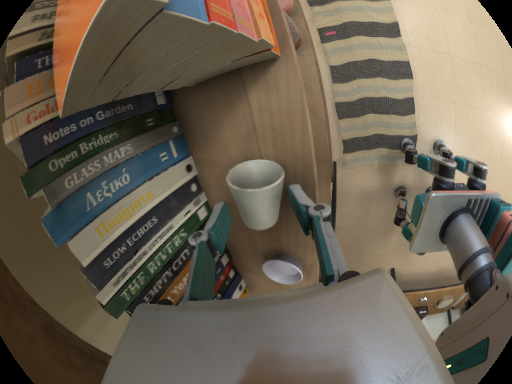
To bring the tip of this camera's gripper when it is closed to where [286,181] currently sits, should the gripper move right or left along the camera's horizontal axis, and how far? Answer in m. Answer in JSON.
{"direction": "right", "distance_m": 0.032}

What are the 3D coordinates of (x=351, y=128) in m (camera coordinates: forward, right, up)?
(0.880, 0.555, 0.369)

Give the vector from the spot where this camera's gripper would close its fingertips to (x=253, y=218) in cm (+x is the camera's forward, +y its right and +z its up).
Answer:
(1.4, -0.6, -0.9)

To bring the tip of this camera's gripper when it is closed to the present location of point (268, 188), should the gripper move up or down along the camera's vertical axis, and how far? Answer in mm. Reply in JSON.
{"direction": "up", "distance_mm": 22}

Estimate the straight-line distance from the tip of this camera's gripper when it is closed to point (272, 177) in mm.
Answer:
50

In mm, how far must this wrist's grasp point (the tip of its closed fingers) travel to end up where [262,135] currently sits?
82

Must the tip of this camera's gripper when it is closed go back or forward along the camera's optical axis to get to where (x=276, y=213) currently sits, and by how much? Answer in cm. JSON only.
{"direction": "forward", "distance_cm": 2.2}

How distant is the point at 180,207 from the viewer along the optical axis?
22.7cm

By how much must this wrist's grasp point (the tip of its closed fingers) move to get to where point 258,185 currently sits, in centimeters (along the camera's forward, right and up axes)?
(4.5, 0.0, 2.7)

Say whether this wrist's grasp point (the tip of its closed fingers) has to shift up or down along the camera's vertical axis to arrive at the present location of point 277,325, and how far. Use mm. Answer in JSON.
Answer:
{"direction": "down", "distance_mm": 16}

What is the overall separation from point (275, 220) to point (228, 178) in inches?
2.87

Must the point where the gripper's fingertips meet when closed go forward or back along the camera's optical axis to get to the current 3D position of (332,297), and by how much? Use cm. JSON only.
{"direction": "back", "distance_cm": 13.1}

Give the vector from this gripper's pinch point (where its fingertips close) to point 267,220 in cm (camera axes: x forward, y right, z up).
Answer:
(1.8, 0.9, -1.2)

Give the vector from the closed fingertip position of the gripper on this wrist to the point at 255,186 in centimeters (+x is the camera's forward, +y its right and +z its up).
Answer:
(4.6, -0.4, 2.6)

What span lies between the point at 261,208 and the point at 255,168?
0.179ft

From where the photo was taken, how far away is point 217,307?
0.048 meters

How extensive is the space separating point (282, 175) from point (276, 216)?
0.052 m

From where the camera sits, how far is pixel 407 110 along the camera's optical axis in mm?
665

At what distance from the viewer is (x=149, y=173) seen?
0.181 meters

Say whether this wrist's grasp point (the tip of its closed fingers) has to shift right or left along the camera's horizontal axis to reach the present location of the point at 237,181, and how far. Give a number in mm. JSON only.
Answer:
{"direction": "left", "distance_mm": 24}
